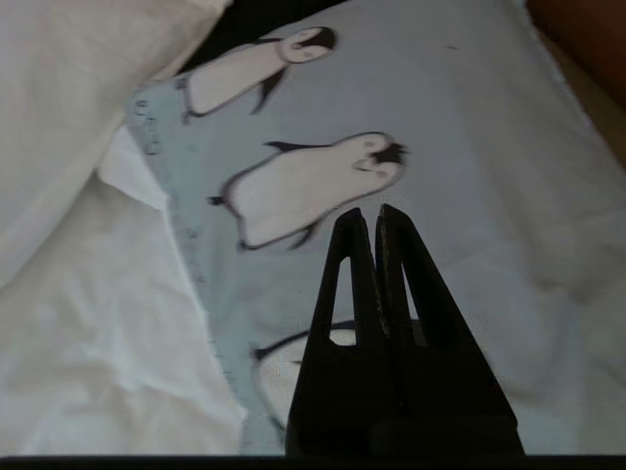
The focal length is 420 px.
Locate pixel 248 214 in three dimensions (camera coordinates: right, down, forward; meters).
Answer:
(-0.043, -0.014, 0.286)

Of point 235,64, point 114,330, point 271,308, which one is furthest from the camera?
point 114,330

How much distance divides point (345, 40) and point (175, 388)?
1.220ft

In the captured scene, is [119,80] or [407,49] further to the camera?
[119,80]

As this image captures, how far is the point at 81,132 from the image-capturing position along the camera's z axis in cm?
48.0

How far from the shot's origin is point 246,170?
0.969 ft

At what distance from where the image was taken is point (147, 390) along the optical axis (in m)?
0.449

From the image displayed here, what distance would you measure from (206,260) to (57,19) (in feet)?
1.122

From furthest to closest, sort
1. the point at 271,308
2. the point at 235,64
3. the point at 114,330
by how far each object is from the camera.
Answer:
the point at 114,330, the point at 235,64, the point at 271,308

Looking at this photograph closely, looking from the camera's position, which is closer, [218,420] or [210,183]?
[210,183]

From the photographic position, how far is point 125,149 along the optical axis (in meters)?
0.501

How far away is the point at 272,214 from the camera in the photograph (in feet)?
0.897

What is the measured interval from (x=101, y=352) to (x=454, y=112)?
1.417ft

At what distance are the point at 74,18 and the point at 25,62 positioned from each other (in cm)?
7.1

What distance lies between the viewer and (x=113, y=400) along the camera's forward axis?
44.8 centimetres

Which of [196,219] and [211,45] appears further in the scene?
[211,45]

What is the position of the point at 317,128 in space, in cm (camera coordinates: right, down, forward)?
(0.3, -7.1, 28.2)

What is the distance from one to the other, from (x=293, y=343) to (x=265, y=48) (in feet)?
0.755

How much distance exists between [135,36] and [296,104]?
303 millimetres

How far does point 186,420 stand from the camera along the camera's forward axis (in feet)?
1.416

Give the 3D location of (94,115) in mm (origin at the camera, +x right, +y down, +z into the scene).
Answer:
(-241, -132, 483)

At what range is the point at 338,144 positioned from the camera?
0.890 ft

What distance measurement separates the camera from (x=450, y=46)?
0.296 meters
